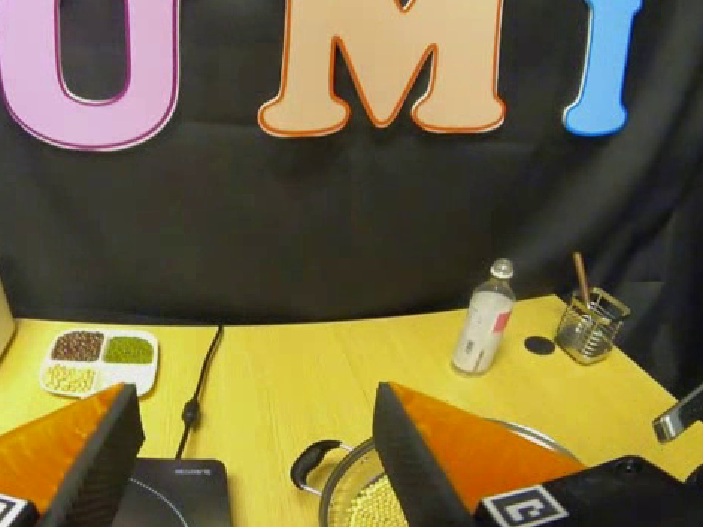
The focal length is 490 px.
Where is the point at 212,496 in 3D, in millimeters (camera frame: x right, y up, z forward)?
(-105, -234, 357)

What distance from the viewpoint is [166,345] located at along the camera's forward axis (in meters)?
0.600

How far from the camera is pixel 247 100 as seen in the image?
1.682 ft

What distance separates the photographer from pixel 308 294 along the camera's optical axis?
2.294 ft

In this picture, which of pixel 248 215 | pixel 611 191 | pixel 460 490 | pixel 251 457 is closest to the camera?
pixel 460 490

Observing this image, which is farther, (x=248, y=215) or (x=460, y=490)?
(x=248, y=215)

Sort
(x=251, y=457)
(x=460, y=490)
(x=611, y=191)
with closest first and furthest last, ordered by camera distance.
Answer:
(x=460, y=490) < (x=251, y=457) < (x=611, y=191)

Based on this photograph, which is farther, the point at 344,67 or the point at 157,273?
the point at 157,273

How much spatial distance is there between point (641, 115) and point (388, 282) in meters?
0.538

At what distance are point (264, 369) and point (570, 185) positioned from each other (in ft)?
1.843

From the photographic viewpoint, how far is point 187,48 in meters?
0.459

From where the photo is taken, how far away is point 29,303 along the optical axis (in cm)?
59.1

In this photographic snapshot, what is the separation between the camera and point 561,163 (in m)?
0.686

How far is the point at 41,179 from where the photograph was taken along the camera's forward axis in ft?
1.627

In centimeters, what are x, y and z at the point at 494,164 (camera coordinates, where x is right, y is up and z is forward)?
(21.0, 15.1, 65.3)

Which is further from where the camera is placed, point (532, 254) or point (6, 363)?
point (532, 254)

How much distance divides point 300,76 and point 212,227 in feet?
0.805

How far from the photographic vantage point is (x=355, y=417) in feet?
1.762

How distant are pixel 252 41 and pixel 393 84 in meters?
0.180

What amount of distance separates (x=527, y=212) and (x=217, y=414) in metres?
0.556

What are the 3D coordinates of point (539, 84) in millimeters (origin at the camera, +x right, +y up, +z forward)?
(279, 270, 597)

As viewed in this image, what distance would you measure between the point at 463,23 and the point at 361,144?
0.222 m

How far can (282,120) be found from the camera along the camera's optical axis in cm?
53.4
